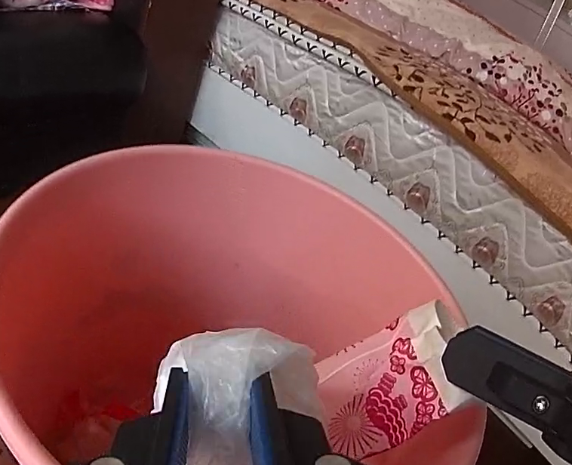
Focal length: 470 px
Q1. closer to camera: the spot at (307, 29) or the spot at (259, 186)?
1) the spot at (259, 186) 2) the spot at (307, 29)
A1. 1

Q2. Estimate depth: the spot at (10, 291).
1) 11 cm 2) 16 cm
A2. 2

Q3. what is distance of the spot at (505, 27) to the camera
1) 515 cm 2) 359 cm 3) 250 cm
A3. 3

Q4. Estimate, in the real 3D scene, the distance from the spot at (156, 246) to the spot at (505, 27).
1) 613 cm 2) 298 cm
A4. 2

Q5. camera to the spot at (560, 49) distance pls
1) 342 cm 2) 230 cm
A5. 2

Q6. Which object, the spot at (156, 246) or the spot at (513, 1), has more distance to the camera?
1) the spot at (513, 1) 2) the spot at (156, 246)
A6. 1

Q7. Distance between the spot at (307, 29) and the spot at (513, 1) please
1) 340 cm 2) 494 cm 3) 234 cm
A7. 3

